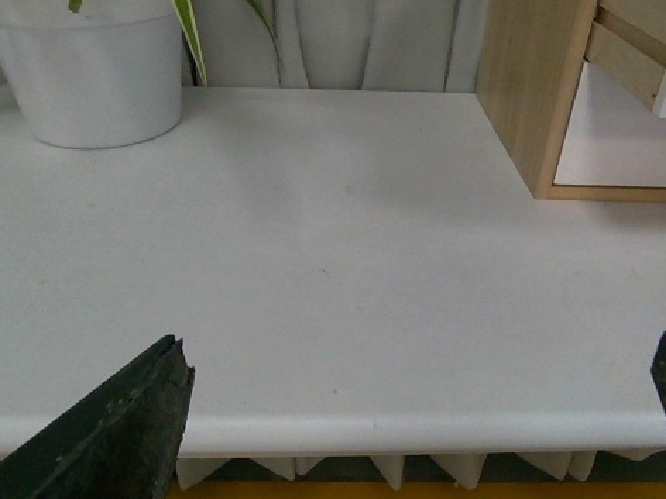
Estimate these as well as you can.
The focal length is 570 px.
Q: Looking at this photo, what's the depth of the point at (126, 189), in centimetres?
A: 48 centimetres
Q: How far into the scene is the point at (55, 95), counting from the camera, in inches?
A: 19 inches
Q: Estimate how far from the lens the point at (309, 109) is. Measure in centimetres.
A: 65 centimetres
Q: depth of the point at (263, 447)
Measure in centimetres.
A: 28 centimetres
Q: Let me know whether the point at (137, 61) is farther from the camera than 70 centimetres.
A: no
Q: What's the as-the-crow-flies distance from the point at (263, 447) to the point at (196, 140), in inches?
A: 14 inches
